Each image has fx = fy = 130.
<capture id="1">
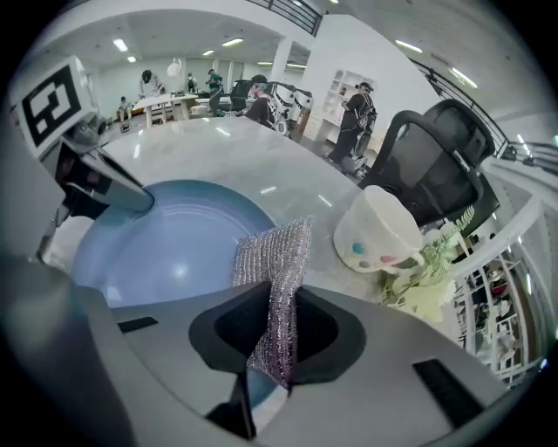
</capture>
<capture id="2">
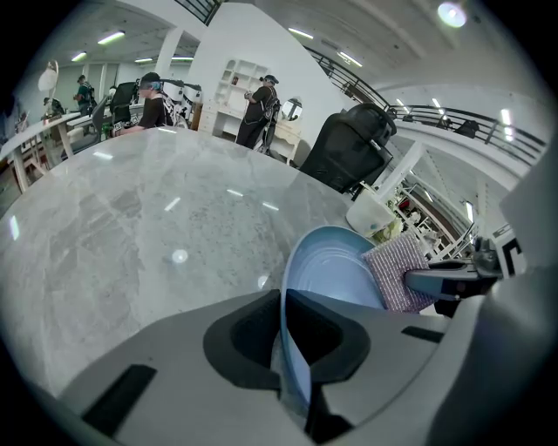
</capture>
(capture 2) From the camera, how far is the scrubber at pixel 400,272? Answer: 15.9 centimetres
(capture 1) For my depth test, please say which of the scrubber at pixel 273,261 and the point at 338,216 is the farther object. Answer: The point at 338,216
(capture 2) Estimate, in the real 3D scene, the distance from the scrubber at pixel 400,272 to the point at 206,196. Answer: 31.1 centimetres
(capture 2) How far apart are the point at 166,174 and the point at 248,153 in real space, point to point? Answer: 26.2 centimetres
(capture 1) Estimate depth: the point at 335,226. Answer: 21.9 centimetres
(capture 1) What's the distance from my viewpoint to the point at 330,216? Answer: 23.2 centimetres
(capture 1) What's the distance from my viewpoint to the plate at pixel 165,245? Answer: 12.2 centimetres
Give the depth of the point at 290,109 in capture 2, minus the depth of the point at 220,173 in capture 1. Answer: 219.9 centimetres
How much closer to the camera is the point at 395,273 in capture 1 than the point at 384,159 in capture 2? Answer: 47.4 centimetres
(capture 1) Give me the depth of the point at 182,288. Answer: 10.7 centimetres
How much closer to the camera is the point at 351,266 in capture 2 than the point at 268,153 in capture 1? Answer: 14.5 centimetres
